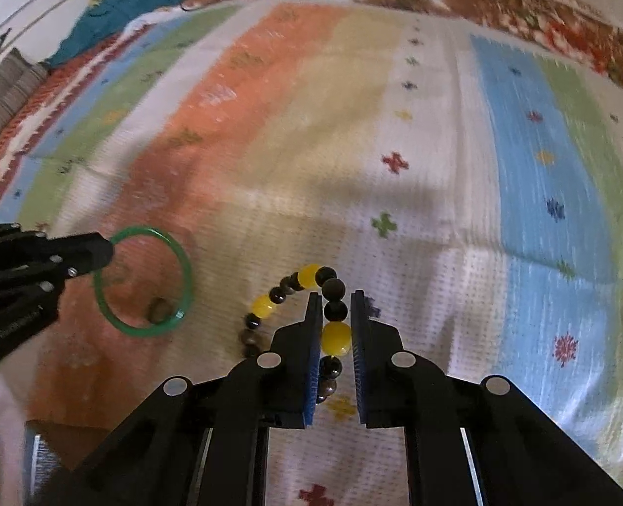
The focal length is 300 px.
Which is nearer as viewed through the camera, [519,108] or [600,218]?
[600,218]

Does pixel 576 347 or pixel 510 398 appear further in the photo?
pixel 576 347

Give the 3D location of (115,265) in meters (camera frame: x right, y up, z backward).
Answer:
(-0.153, -0.013, -0.201)

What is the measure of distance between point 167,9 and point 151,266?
65.0cm

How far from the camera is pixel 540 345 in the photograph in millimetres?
143

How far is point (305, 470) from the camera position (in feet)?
0.44

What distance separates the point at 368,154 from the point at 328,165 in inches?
1.27

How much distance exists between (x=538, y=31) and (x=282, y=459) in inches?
27.94

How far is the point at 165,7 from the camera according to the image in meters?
0.47

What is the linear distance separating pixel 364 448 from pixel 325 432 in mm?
23

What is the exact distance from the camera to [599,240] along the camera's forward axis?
0.17m

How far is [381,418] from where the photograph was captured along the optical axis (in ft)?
0.22

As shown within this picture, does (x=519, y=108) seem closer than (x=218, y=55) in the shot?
Yes

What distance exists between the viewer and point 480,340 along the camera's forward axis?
0.497ft

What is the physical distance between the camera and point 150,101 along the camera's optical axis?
0.29 metres

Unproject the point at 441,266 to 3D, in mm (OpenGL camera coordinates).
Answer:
(79, -9, -174)

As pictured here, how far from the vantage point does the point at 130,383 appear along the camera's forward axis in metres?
0.16

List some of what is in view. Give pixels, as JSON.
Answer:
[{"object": "yellow-and-dark bead bracelet", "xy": [310, 278]}]
